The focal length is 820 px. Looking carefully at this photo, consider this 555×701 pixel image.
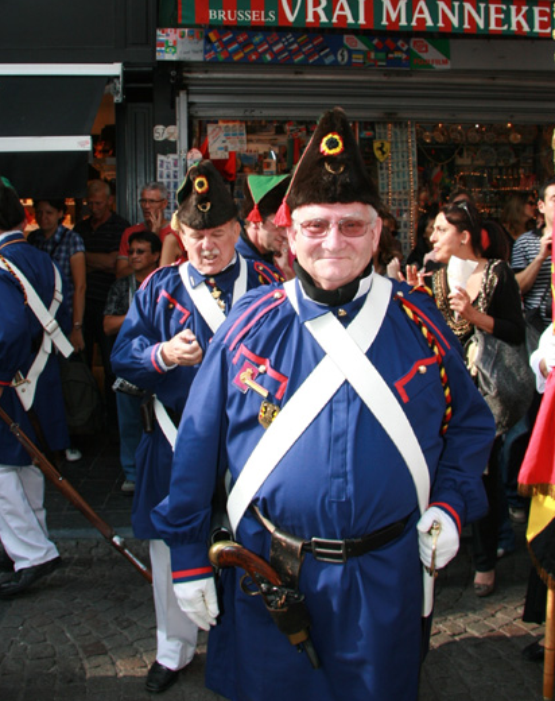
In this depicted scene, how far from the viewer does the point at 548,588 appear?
10.7ft

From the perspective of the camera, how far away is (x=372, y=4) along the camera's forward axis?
6425 mm

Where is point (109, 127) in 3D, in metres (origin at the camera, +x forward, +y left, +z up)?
(7.96, 1.64, 2.18)

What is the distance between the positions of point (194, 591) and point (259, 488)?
0.39 meters

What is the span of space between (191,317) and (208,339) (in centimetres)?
11

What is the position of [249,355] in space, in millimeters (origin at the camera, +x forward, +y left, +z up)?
(2281, 77, -13)

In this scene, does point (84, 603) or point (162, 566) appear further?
point (84, 603)

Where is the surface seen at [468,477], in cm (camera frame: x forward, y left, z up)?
(239, -55, -37)

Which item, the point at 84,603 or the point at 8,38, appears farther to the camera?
the point at 8,38

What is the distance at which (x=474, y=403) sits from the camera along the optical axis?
8.04 feet

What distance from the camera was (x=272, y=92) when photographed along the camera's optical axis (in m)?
7.74

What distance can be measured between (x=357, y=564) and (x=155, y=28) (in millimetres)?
6297

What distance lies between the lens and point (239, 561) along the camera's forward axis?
89.2 inches

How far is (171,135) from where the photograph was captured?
24.6 ft

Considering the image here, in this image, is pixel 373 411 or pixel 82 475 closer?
pixel 373 411

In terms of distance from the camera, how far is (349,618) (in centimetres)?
224

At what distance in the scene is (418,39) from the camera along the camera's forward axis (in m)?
7.78

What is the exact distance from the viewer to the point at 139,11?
733 centimetres

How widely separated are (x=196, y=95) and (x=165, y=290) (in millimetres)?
4755

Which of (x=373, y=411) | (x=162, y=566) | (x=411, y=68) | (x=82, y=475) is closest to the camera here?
(x=373, y=411)

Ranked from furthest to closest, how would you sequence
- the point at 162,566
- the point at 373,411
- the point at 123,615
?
the point at 123,615
the point at 162,566
the point at 373,411

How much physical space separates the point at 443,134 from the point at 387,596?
689 cm

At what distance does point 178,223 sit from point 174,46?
4.40m
